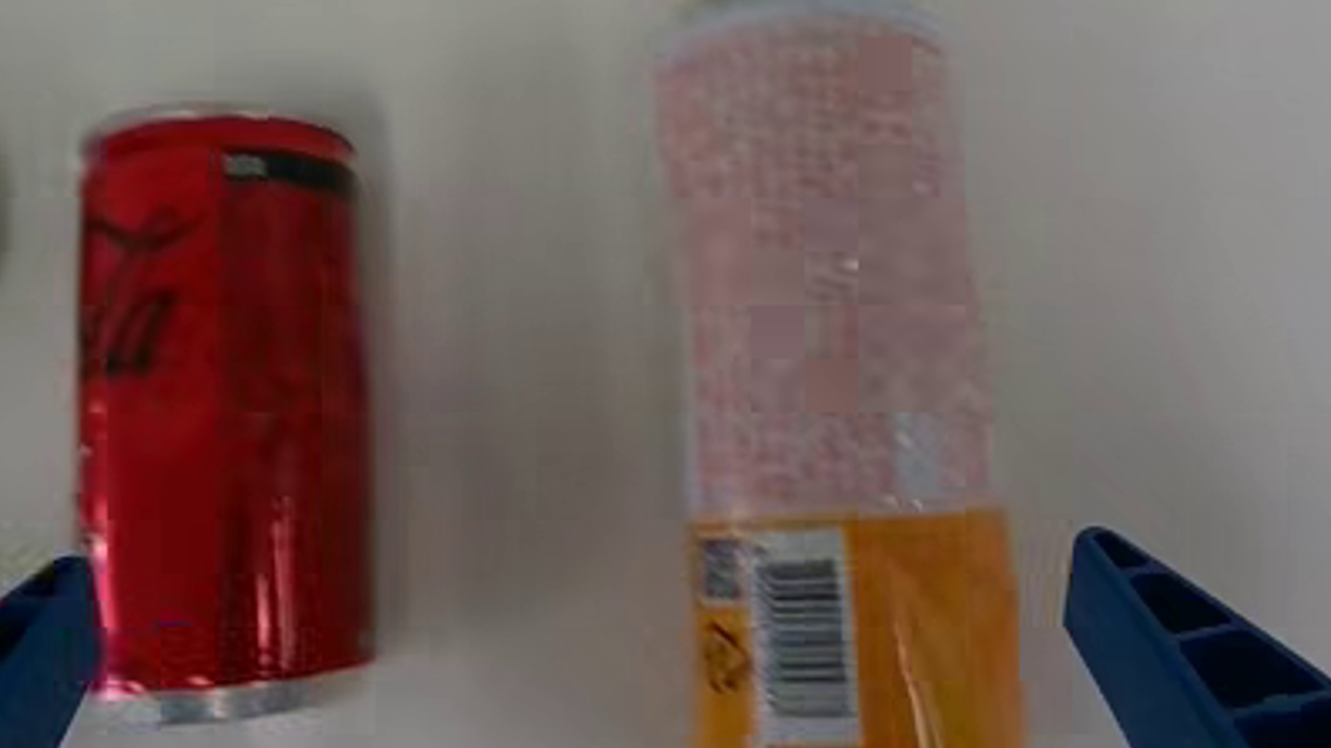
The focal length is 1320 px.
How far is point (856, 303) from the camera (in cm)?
20.2
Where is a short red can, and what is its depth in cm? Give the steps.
Location: (233, 451)
Opposite edges: (226, 115), (226, 702)
Apparent size = 702 - 115 = 587 px
True size: about 9.8 cm
Depth = focal length * true size / apparent size = 1320 * 9.8 / 587 = 22.0 cm
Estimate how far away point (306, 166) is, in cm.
23.5
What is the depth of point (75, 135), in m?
0.30
